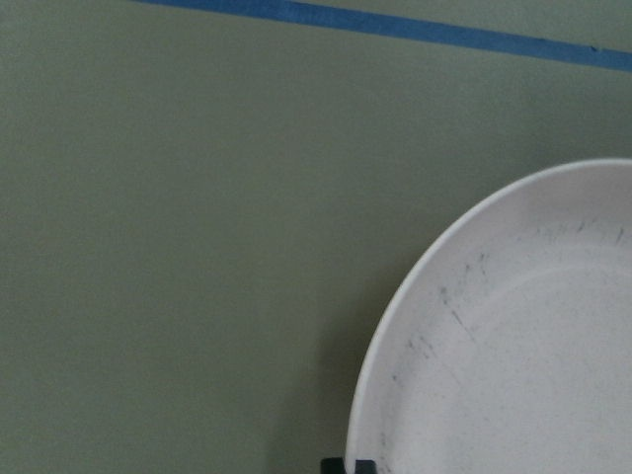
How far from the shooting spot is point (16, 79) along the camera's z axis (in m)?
0.181

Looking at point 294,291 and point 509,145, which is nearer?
point 294,291

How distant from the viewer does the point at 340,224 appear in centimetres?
19.9

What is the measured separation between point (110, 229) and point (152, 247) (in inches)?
0.69

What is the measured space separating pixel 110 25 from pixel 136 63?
0.019 metres

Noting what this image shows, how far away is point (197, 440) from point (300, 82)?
0.155 meters

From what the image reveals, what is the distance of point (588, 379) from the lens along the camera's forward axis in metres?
0.197

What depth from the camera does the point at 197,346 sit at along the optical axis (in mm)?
183

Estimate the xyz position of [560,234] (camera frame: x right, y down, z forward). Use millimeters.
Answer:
(104, -2, 195)

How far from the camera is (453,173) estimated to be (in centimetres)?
21.3

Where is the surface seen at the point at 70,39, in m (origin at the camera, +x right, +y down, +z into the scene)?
(-0.100, -0.082, 0.186)

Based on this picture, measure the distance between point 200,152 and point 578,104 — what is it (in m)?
0.187

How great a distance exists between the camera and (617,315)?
20.3cm

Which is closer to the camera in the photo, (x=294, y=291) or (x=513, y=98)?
(x=294, y=291)

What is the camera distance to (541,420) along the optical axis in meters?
0.191

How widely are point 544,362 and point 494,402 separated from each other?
0.029 metres

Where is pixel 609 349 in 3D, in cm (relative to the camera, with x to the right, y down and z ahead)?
(12.9, 4.8, 20.1)

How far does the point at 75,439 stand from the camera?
0.171 meters

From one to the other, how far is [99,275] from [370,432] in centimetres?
11.9

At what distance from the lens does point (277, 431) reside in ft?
0.608

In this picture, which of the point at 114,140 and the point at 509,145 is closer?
the point at 114,140
